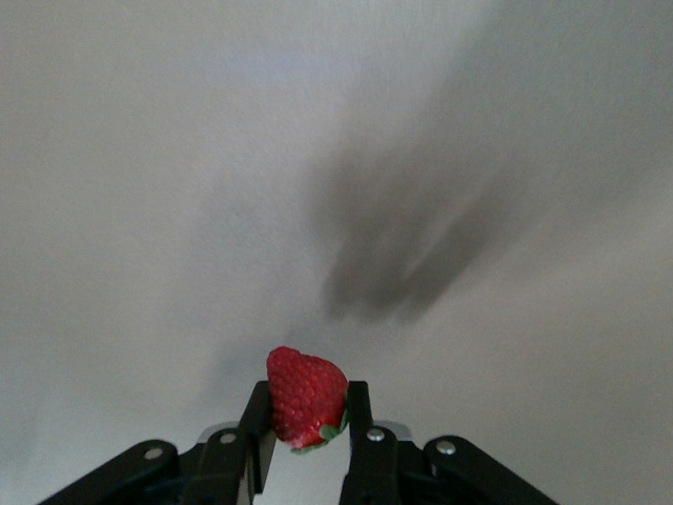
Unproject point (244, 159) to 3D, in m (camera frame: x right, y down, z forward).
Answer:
(-0.040, -0.040, 0.172)

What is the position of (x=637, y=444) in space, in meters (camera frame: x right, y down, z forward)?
(0.156, 0.100, 0.211)

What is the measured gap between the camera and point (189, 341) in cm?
21.6

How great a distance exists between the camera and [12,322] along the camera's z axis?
22.4 centimetres

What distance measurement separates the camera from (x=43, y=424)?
258 mm

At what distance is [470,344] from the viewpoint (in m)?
0.197

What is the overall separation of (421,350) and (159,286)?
0.135 m

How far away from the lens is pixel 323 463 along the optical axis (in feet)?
0.793

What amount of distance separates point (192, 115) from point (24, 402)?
21.9 cm

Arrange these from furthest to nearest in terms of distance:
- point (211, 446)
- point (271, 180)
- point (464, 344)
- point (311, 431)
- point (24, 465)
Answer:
point (24, 465)
point (464, 344)
point (271, 180)
point (311, 431)
point (211, 446)

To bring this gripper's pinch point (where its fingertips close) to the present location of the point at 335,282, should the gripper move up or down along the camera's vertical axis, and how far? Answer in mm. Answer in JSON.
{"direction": "up", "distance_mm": 46}

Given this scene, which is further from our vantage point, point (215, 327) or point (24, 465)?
point (24, 465)

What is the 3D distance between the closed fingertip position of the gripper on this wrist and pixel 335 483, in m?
0.116

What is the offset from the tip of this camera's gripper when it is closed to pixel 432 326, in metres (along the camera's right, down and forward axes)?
(0.056, -0.025, 0.032)

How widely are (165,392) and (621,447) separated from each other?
25.1cm

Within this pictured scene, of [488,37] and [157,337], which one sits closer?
[488,37]

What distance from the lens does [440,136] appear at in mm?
159

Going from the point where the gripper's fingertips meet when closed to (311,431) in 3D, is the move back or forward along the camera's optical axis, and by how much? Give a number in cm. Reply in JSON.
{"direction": "back", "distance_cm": 2.9}

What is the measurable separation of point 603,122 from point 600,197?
29 millimetres

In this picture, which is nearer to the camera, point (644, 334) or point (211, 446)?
point (211, 446)

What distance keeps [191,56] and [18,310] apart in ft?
0.564

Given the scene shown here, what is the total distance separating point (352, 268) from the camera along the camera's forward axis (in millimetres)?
187

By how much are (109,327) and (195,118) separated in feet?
0.414

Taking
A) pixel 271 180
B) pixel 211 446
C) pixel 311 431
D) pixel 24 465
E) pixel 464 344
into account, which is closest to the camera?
pixel 211 446

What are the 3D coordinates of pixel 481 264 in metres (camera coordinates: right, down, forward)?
(0.063, 0.005, 0.180)

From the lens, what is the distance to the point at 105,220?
0.191 m

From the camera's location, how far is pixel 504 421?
0.214 metres
